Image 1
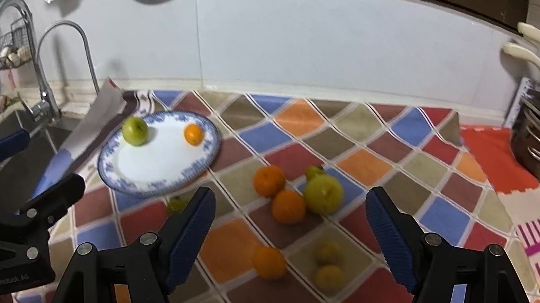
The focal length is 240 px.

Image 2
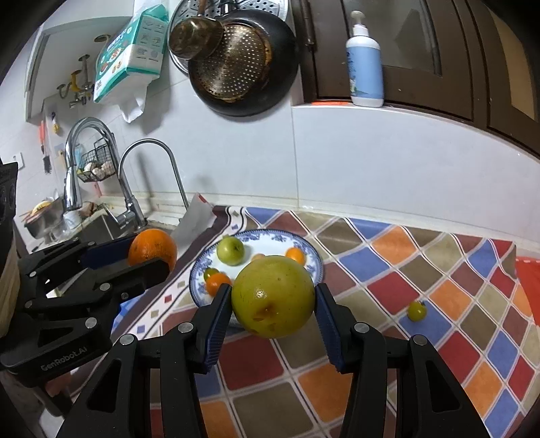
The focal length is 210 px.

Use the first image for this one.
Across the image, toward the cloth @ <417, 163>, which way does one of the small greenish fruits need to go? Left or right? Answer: right
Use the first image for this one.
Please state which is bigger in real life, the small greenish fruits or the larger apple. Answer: larger apple
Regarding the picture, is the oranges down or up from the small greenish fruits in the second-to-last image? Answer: up
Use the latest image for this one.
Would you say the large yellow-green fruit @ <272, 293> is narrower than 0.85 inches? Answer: No
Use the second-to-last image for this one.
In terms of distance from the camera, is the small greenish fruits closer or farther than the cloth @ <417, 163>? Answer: closer
